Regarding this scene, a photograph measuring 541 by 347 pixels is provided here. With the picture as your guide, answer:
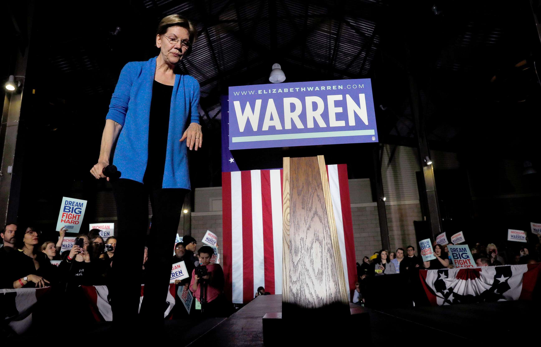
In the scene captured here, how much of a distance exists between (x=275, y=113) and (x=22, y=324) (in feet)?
7.75

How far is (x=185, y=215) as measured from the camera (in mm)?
11836

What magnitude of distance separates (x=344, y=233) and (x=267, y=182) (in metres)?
0.90

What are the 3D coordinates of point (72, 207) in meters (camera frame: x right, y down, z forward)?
(-2.83, 0.48, 4.62)

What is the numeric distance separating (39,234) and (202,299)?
71.3 inches

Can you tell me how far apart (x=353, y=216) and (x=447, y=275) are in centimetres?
861

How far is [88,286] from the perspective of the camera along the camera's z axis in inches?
115

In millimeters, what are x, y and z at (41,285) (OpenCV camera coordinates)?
(-1894, 929, 2668)

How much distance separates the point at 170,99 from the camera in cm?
102

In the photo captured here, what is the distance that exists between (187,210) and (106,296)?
8947 millimetres

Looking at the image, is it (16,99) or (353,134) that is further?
(16,99)

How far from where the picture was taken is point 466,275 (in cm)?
352

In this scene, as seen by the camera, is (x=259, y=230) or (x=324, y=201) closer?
(x=324, y=201)

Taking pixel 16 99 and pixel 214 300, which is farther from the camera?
pixel 16 99

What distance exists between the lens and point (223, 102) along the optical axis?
6.41m

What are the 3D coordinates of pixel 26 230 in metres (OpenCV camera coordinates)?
(-2.36, 0.56, 3.13)

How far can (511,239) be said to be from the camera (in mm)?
5875

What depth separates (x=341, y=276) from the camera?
88 centimetres

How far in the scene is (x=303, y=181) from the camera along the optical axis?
3.25ft

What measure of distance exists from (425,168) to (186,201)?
314 inches

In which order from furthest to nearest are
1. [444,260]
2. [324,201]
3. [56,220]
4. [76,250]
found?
[56,220] > [444,260] > [76,250] > [324,201]

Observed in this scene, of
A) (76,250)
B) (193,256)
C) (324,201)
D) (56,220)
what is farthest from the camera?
(56,220)

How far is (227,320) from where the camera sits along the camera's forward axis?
3.75 feet
